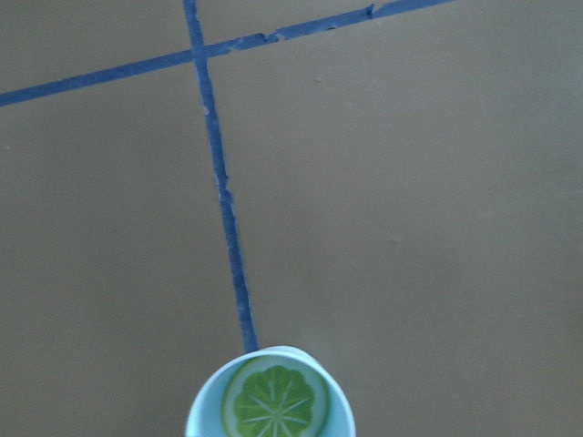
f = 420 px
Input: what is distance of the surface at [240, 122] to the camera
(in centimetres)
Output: 30.0 cm.
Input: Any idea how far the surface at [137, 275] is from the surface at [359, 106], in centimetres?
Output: 19.4 cm.
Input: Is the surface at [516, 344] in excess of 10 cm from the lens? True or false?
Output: True.
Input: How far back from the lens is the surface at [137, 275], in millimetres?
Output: 289 mm.
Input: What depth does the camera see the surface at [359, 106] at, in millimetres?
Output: 297 mm.
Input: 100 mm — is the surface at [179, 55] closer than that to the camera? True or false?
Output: False.
